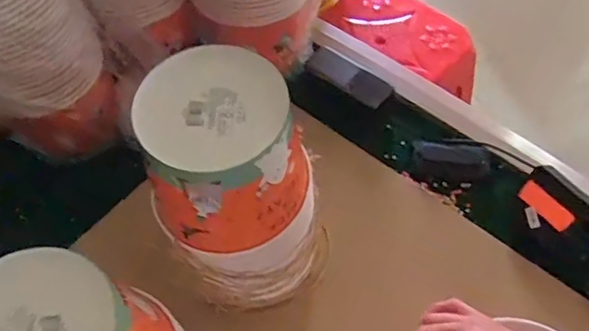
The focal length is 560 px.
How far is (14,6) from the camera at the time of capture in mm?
556

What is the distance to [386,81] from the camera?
0.794m

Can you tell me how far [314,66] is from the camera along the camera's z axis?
79.7cm

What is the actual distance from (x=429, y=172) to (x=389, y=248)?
123 millimetres

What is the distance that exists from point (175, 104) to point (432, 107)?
43.6cm

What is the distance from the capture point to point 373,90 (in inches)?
30.75

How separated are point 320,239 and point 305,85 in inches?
8.80

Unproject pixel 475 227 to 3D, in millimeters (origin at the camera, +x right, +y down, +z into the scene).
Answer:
(227, 78, 698)

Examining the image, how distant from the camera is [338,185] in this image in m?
0.736

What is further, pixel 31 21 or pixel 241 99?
pixel 31 21

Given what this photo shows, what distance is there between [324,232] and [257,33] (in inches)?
11.31

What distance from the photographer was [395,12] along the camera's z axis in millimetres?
1120

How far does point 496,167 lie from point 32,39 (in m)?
0.576

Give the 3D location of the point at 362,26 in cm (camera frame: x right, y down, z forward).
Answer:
(13.5, -27.6, 110.9)

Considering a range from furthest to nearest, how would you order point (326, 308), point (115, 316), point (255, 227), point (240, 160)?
point (326, 308), point (255, 227), point (240, 160), point (115, 316)

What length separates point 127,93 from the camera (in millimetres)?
748

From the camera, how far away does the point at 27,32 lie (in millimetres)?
579

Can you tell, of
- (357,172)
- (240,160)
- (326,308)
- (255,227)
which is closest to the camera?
(240,160)

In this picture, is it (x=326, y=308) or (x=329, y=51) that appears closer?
(x=326, y=308)

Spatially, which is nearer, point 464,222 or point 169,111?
point 169,111

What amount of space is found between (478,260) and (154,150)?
43.3 centimetres

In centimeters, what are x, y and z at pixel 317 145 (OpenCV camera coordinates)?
(3.1, -2.7, 75.7)

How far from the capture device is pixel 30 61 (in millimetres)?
611
